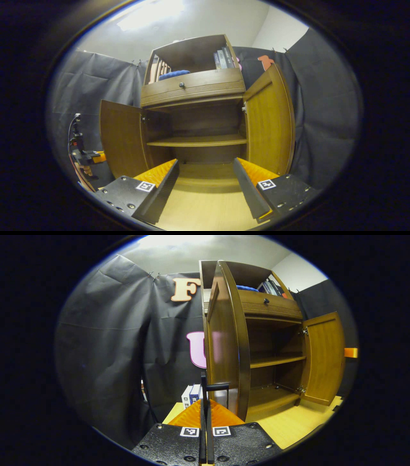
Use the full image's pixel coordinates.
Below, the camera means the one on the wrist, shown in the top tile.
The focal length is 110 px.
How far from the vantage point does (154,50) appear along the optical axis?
2.000 ft

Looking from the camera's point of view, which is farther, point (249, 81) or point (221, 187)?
point (249, 81)

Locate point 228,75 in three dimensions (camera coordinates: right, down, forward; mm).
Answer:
(109, -223, 440)

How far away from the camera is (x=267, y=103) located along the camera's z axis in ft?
0.73

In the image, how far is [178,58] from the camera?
80.6 centimetres

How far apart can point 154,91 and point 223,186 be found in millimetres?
727

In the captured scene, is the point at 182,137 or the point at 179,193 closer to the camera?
the point at 179,193

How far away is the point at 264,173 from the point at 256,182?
0.070ft

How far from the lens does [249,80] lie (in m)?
0.82

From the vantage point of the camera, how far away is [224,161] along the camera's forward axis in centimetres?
82.3

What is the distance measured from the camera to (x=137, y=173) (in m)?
0.40

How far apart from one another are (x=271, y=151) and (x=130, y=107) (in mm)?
630

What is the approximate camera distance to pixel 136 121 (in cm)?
47.7

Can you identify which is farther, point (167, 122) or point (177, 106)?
point (167, 122)

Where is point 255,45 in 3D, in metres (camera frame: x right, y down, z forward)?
(1.202, -1.946, 1.647)

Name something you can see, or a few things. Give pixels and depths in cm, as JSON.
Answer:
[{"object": "brown wooden shoe cabinet", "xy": [192, 88], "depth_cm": 46.6}]

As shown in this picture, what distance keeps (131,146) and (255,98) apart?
606 mm

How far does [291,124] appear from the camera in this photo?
0.13 metres
